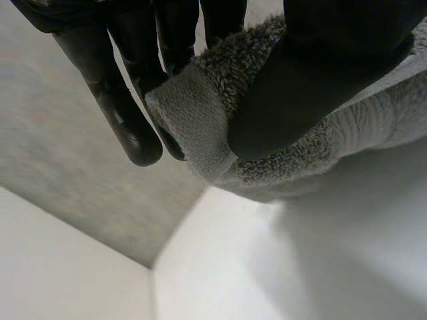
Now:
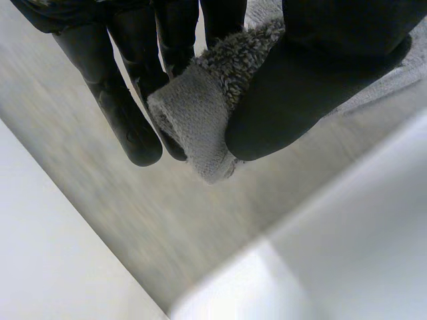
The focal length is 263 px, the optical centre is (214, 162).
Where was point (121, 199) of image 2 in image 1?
[77, 184]
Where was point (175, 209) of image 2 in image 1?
[130, 179]
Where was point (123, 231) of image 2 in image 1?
[89, 212]
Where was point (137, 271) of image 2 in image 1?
[113, 242]
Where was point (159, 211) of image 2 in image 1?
[116, 184]
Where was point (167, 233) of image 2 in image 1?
[130, 201]
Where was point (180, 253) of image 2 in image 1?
[146, 215]
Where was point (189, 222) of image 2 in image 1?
[146, 186]
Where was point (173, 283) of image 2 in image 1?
[148, 242]
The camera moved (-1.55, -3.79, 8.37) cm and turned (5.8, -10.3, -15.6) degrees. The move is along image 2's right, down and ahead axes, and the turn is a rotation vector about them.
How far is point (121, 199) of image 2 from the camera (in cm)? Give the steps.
Match in image 1: (77, 184)
Lens distortion: small
Without the rotation = (77, 184) rotated by (-5.8, 10.3, 15.6) degrees = (127, 179)
Disparity in y = 179 - 199 = -20 px
Pixels from centre = 179 - 162 = 17 px
Depth = (focal length × move down - pixels from centre × move ahead) / disparity = (263 × (-3.79) - 17 × 8.37) / (-20) = (-996.77 - 142.29) / (-20) = -1139.06 / (-20) = 57.0 cm
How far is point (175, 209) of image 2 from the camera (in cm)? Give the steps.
Match in image 1: (130, 179)
Lens distortion: small
Without the rotation = (130, 179) rotated by (-5.8, 10.3, 15.6) degrees = (174, 188)
Disparity in y = 188 - 209 = -21 px
Pixels from centre = 188 - 162 = 26 px
Depth = (focal length × move down - pixels from centre × move ahead) / disparity = (263 × (-3.79) - 26 × 8.37) / (-21) = (-996.77 - 217.62) / (-21) = -1214.39 / (-21) = 57.8 cm
